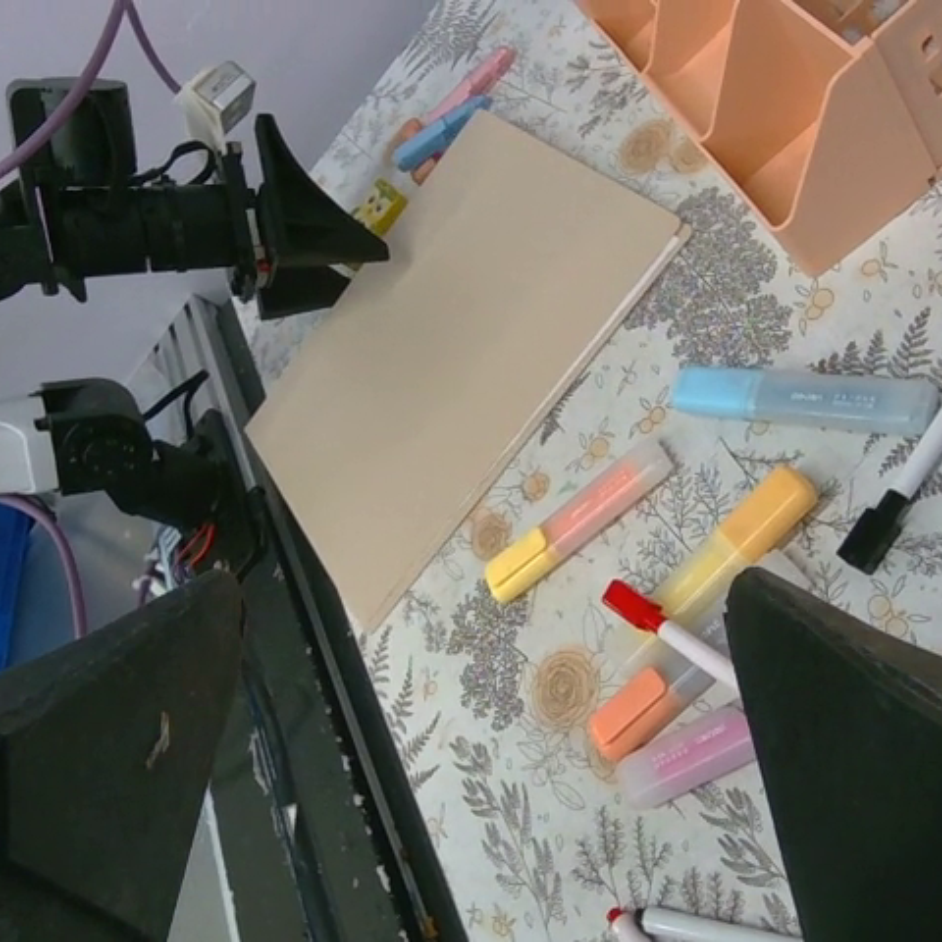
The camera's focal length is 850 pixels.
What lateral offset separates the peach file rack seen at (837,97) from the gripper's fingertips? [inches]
5.3 inches to the right
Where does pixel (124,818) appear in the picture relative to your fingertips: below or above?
below
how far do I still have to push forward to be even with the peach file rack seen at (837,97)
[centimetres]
24.3 centimetres
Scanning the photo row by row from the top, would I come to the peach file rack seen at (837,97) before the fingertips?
yes
